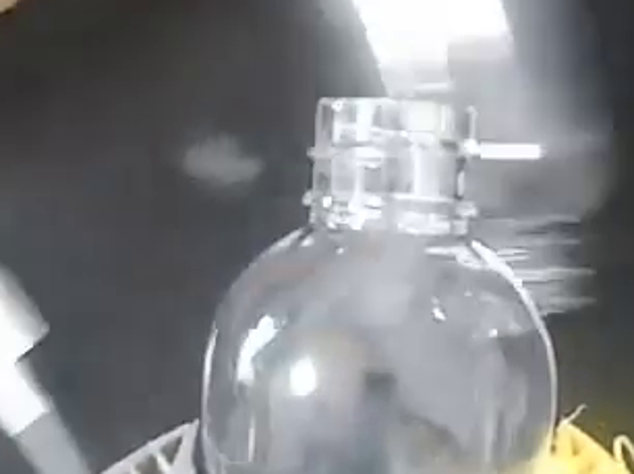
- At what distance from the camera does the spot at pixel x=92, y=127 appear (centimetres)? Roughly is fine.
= 23
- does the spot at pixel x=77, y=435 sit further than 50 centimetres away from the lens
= No
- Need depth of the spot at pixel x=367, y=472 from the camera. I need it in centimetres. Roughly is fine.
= 10
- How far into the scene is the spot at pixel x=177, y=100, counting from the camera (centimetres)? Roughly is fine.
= 23
